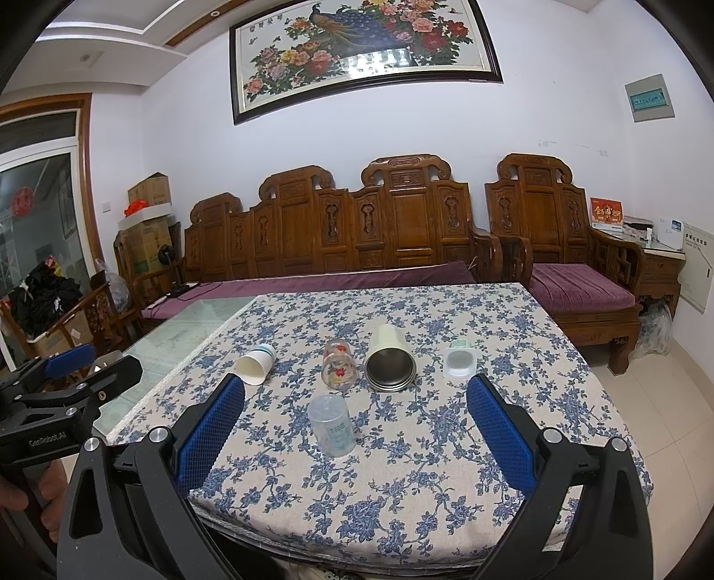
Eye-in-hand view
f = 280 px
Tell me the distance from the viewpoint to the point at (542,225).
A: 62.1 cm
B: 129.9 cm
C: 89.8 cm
B: 129.9 cm
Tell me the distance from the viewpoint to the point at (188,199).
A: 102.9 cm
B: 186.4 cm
B: 186.4 cm
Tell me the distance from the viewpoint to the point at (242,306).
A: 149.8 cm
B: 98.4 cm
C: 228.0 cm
B: 98.4 cm
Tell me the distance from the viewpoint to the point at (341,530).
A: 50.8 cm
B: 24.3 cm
B: 24.3 cm
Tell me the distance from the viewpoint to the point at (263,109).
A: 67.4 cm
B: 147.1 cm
B: 147.1 cm
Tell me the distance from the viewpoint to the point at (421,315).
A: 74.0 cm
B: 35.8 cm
A: 74.0 cm
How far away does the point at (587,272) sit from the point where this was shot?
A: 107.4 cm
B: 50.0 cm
A: 107.4 cm
